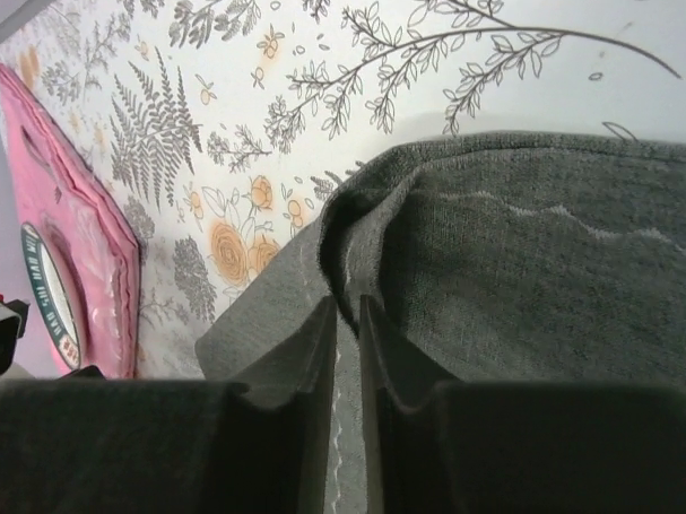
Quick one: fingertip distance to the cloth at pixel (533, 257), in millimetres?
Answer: Approx. 61 mm
